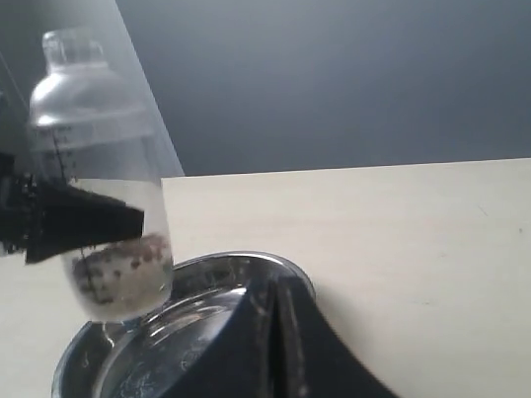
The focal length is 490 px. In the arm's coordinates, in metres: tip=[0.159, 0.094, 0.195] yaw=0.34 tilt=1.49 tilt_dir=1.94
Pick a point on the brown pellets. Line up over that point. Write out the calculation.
Brown pellets: at (128, 255)
Where the gripper would land: below the picture
Error right in the picture ≈ -0.107 m
Error up in the picture ≈ 0.147 m
Picture right, in the arm's axes = (cos(yaw), sin(yaw)) = (cos(0.34), sin(0.34)) = (0.943, 0.333)
Picture up, in the arm's axes = (-sin(yaw), cos(yaw)) = (-0.333, 0.943)
Move = error right × picture right + error up × picture up = -0.107 × (0.943, 0.333) + 0.147 × (-0.333, 0.943) = (-0.150, 0.103) m
New position = tip + move = (0.159, 0.094) + (-0.150, 0.103) = (0.009, 0.197) m
Distance to move = √((-0.150)² + 0.103²) = 0.182 m
Lined up before the move (within 0.02 m)? 0.182 ≥ 0.02, so no
